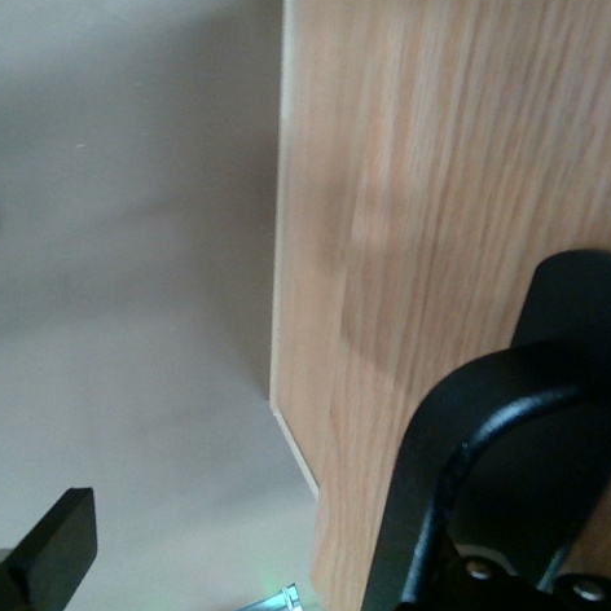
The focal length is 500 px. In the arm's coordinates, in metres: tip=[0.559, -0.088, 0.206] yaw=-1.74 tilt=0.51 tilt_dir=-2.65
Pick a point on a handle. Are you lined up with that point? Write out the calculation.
Handle: at (558, 381)
Spot straight below the gripper: (153, 232)
Offset right in the picture: about 0.057 m
Offset up in the picture: about 0.064 m (measured parallel to the ground, though from here the point appears below the landing spot)
Picture right, in the arm's axes = (cos(yaw), sin(yaw)) = (cos(-1.74), sin(-1.74)) = (-0.168, -0.986)
Picture up, in the arm's axes = (-sin(yaw), cos(yaw)) = (0.986, -0.168)
Move = offset right * picture right + offset up * picture up = 0.057 * (-0.168, -0.986) + 0.064 * (0.986, -0.168) = (0.054, -0.067) m
Goal = tip + move = (0.559, -0.088) + (0.054, -0.067) = (0.613, -0.155) m
Length of the move = sqrt(0.054^2 + (-0.067)^2) = 0.086 m
Lined up (within 0.02 m)? 0.086 >= 0.02, so no
